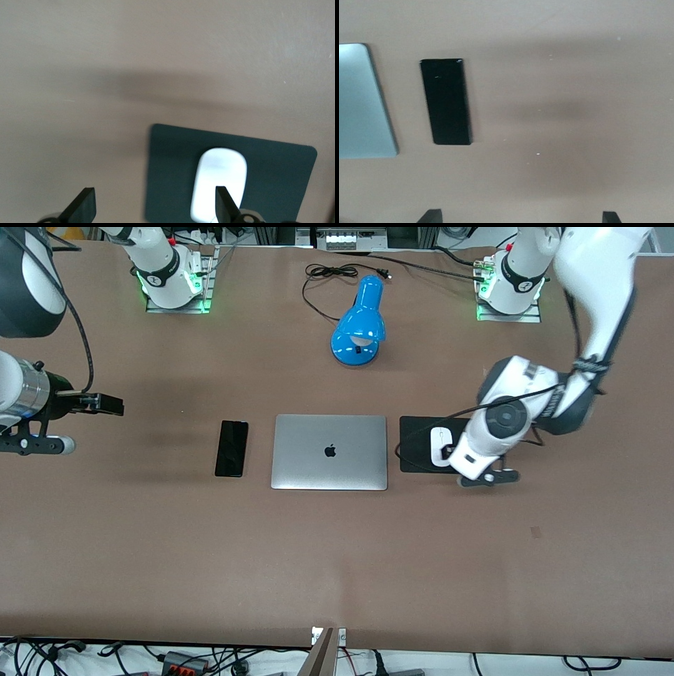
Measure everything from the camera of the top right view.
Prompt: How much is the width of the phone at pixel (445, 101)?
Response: about 7.3 centimetres

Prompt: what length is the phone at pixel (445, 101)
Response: about 15.8 centimetres

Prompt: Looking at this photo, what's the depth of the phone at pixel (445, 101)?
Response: about 46.9 centimetres

